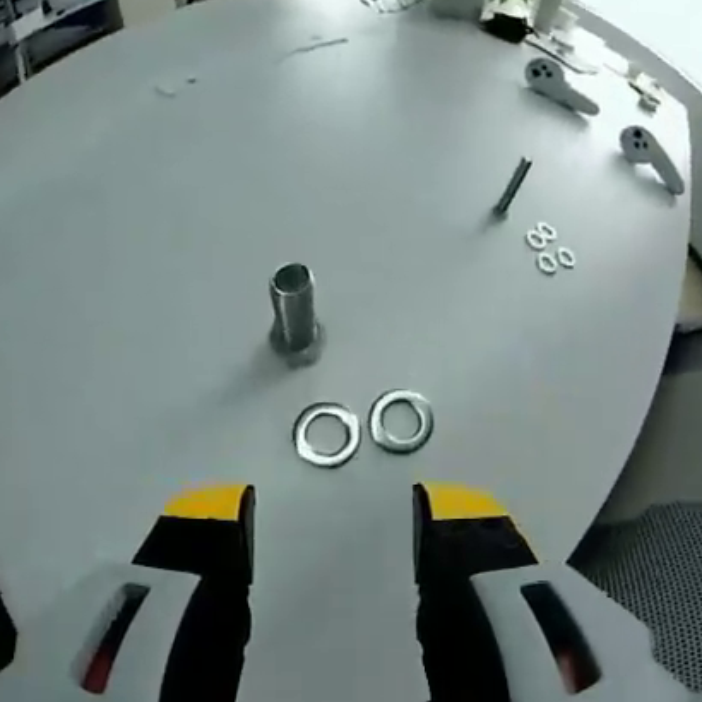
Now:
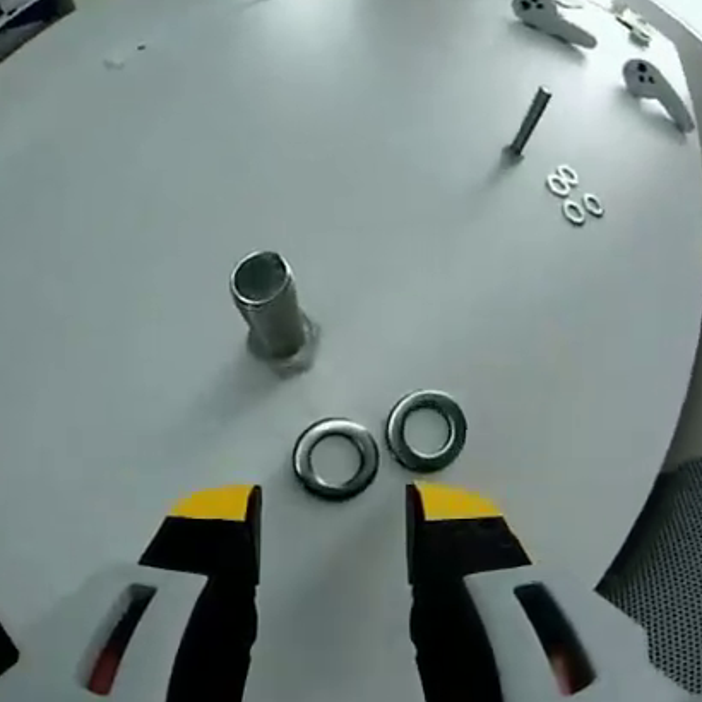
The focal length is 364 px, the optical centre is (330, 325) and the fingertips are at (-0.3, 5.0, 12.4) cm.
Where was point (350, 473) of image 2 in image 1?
[337, 447]
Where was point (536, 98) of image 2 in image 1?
[520, 166]
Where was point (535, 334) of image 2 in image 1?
[501, 358]
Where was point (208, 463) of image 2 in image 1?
[217, 439]
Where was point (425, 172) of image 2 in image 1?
[426, 218]
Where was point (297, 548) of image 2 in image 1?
[290, 513]
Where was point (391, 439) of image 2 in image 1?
[373, 424]
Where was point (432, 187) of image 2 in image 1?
[429, 231]
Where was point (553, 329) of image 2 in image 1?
[518, 356]
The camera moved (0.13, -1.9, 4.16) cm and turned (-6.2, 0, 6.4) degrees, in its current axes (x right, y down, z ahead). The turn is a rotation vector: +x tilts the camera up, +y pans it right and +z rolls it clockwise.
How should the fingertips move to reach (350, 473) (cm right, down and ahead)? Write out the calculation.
Match in image 1: (337, 447)
Lens distortion: small
With the camera's turn undone = (337, 447) rotated by (6.2, 0, -6.4) degrees = (348, 403)
Shift in y = 403 − 473 = -70 px
Pixels from centre = 403 − 325 = 78 px
Depth = (focal length × move down − pixels from centre × move ahead) / shift = (364 × (-1.9) − 78 × 4.16) / (-70) = (-691.6 − 324.48) / (-70) = -1016.08 / (-70) = 14.5 cm
Right of the camera ≈ 0.8 cm
Down from the camera ≈ 6.3 cm
From the fingertips = (right, down, depth) − fingertips = (0.8, 6.3, 14.5) − (-0.3, 5.0, 12.4) = (1.1, 1.3, 2.1) cm
Between the fingers? no
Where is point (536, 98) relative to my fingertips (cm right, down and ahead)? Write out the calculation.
Match in image 1: (520, 166)
Lens distortion: too large to triangulate
Estimated depth ≈ 15.9 cm
Right of the camera ≈ 12.3 cm
Down from the camera ≈ -13.5 cm
From the fingertips = (right, down, depth) − fingertips = (12.3, -13.5, 15.9) − (-0.3, 5.0, 12.4) = (12.6, -18.5, 3.5) cm
Between the fingers? no
